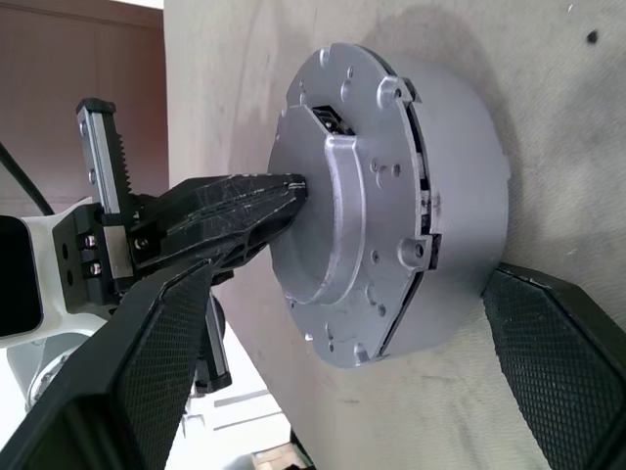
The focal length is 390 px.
- Ignore everything else; how wide is the motor housing in inches?
- 2.2 inches.
- How far from the camera would you say the motor housing is in inches?
- 3.2 inches.
